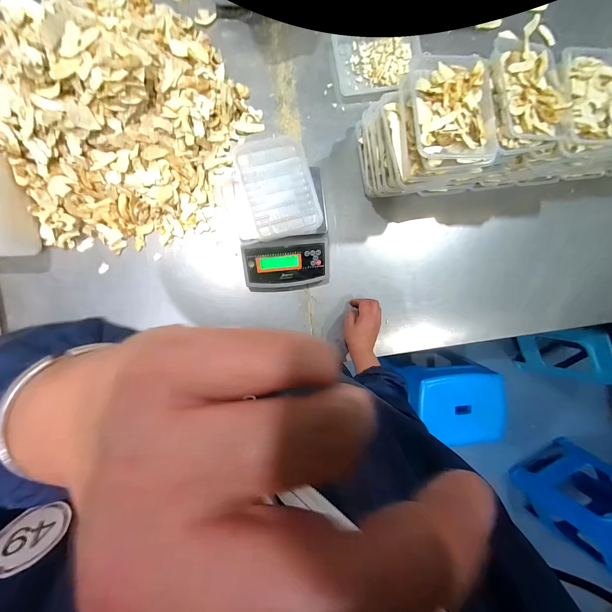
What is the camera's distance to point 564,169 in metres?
0.647

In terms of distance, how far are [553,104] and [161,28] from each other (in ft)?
2.457

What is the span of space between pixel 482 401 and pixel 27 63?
147.5 centimetres

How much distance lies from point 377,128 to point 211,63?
39.8cm

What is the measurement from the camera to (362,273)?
0.659 m

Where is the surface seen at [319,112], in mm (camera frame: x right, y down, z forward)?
(32, -467, 641)

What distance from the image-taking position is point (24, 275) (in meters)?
0.570

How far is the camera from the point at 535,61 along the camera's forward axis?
0.466 metres

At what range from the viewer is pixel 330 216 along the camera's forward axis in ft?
2.120

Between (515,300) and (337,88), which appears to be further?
(515,300)

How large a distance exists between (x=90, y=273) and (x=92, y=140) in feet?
0.885

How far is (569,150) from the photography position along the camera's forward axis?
0.494 m

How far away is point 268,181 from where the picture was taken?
518 mm

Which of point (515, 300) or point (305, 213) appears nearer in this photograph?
point (305, 213)

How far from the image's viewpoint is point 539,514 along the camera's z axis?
135.4 centimetres

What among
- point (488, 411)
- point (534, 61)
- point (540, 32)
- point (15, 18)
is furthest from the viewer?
point (488, 411)

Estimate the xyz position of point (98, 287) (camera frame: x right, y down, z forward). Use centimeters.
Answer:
(-46.7, -4.1, 59.8)

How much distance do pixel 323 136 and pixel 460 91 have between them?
11.79 inches

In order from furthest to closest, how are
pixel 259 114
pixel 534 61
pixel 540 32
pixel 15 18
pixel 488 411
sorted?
pixel 488 411 > pixel 540 32 > pixel 259 114 > pixel 534 61 > pixel 15 18

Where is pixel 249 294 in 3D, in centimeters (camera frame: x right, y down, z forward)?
(-13.9, -2.9, 65.7)

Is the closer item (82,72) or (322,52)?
(82,72)

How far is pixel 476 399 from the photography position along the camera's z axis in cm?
104.2

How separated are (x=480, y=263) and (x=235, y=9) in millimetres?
846
